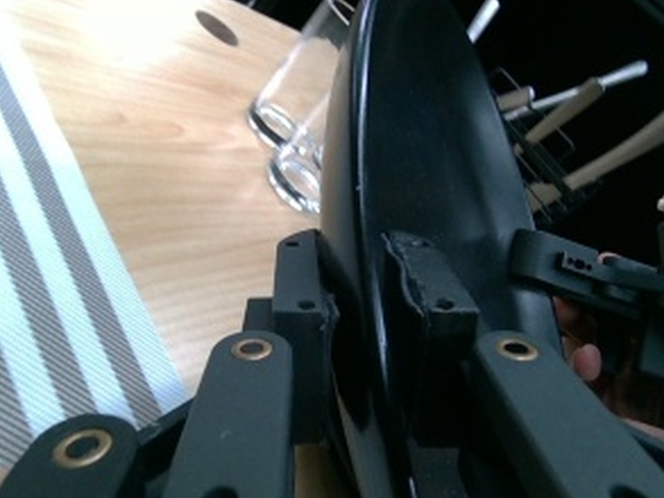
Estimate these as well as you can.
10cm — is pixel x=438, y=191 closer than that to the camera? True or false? false
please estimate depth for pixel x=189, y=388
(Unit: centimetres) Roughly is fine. 20
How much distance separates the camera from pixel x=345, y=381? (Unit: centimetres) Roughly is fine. 9
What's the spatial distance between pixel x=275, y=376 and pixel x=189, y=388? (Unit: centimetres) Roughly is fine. 15
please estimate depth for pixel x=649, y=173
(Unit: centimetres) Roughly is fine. 107
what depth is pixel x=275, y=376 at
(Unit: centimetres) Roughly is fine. 6
